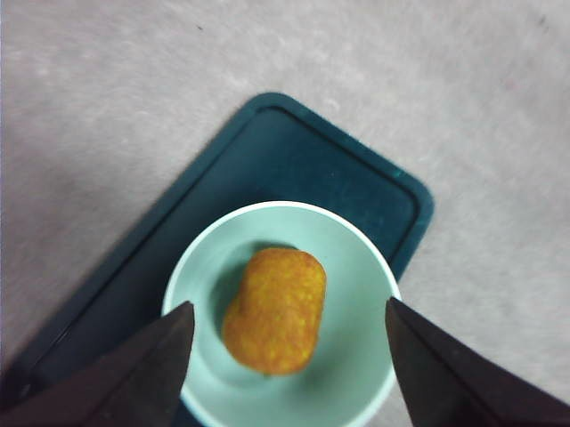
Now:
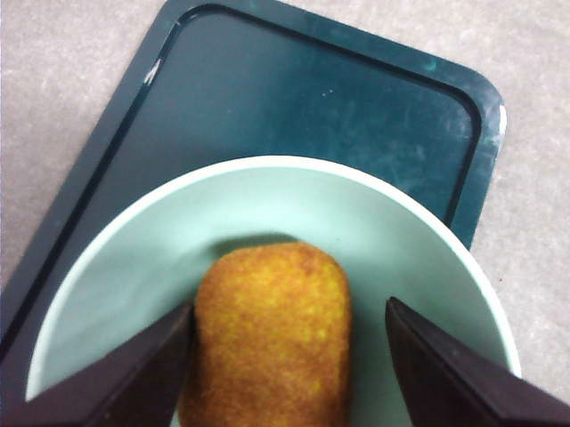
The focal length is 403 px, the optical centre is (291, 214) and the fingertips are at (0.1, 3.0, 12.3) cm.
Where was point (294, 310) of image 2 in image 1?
[298, 282]
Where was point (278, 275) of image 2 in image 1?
[293, 263]
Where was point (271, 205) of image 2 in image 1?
[294, 229]
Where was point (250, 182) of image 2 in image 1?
[284, 214]
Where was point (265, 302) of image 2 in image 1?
[284, 275]
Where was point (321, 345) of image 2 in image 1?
[309, 302]
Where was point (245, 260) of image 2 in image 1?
[276, 253]
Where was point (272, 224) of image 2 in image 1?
[291, 240]
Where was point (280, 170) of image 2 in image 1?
[303, 210]
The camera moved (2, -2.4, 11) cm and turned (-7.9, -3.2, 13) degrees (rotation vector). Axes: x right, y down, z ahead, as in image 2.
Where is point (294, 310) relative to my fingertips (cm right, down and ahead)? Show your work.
Match in image 1: (298, 282)
Lens distortion: small
Corrected for the turn = (298, 282) rotated by (7.9, 3.2, -13) degrees = (329, 221)
Disparity in y = 221 - 310 = -89 px
Pixels from centre = 221 - 214 = 7 px
Depth = (focal length * move down - pixels from centre * move ahead) / disparity = (403 * (-2.4) - 7 * 11) / (-89) = (-967.2 - 77) / (-89) = -1044.2 / (-89) = 11.7 cm
Right of the camera = (x - centre x) * depth / focal length = (294 - 291) * 11.7 / 403 = 0.1 cm
Down from the camera = (y - centre y) * depth / focal length = (310 - 214) * 11.7 / 403 = 2.8 cm
Offset = (right, down, depth) - fingertips = (0.1, 2.8, 11.7) - (0.1, 3.0, 12.3) = (0.0, -0.2, -0.6) cm
Between the fingers? yes
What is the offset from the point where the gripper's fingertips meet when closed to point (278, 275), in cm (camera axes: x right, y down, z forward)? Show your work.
Match in image 1: (293, 263)
Lens distortion: small
Corrected for the turn = (293, 263) rotated by (7.9, 3.2, -13) degrees = (320, 203)
Disparity in y = 203 - 275 = -72 px
Pixels from centre = 203 - 214 = -11 px
Depth = (focal length * move down - pixels from centre * move ahead) / disparity = (403 * (-2.4) - (-11) * 11) / (-72) = (-967.2 - (-121)) / (-72) = -846.2 / (-72) = 11.8 cm
Right of the camera = (x - centre x) * depth / focal length = (278 - 291) * 11.8 / 403 = -0.4 cm
Down from the camera = (y - centre y) * depth / focal length = (275 - 214) * 11.8 / 403 = 1.8 cm
Offset = (right, down, depth) - fingertips = (-0.4, 1.8, 11.8) - (0.1, 3.0, 12.3) = (-0.5, -1.2, -0.5) cm
Between the fingers? maybe
